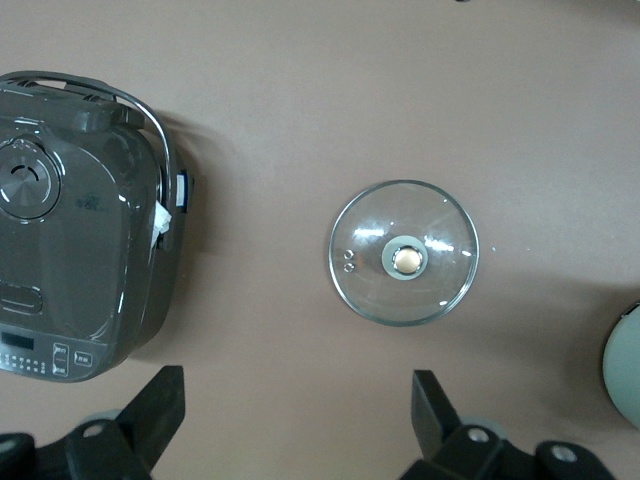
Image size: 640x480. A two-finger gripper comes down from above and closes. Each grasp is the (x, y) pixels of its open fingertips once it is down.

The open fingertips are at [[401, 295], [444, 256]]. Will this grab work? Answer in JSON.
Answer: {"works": false, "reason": "slips"}

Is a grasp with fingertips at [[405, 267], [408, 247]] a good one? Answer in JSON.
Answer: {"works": false, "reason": "too_narrow"}

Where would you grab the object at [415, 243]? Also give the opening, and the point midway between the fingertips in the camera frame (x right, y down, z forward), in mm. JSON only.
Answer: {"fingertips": [[384, 277], [423, 235]], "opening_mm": 88, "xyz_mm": [125, 20, 601]}

